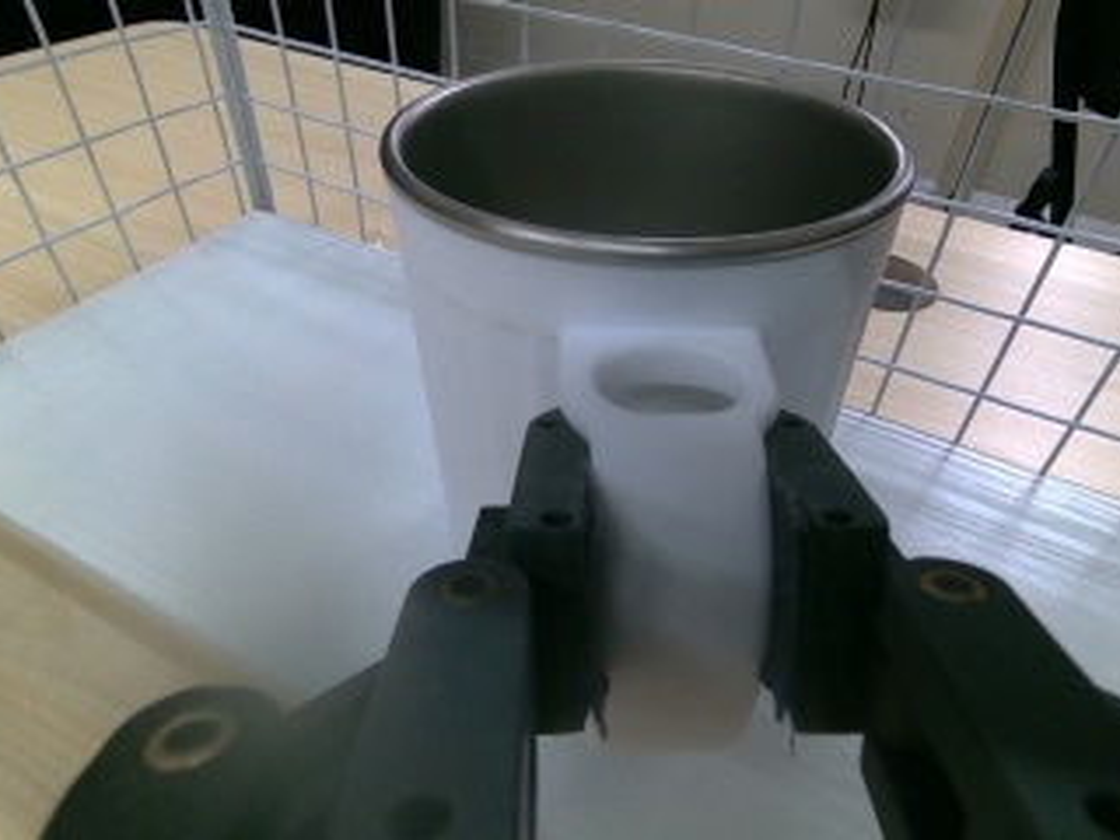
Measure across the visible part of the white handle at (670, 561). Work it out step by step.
True size ≈ 4.8 cm
Opposite edges: (670, 330), (670, 747)
Size in pixels = 747 - 330 = 417 px
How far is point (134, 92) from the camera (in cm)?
45.0
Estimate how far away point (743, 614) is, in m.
0.078
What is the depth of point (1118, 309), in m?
0.314
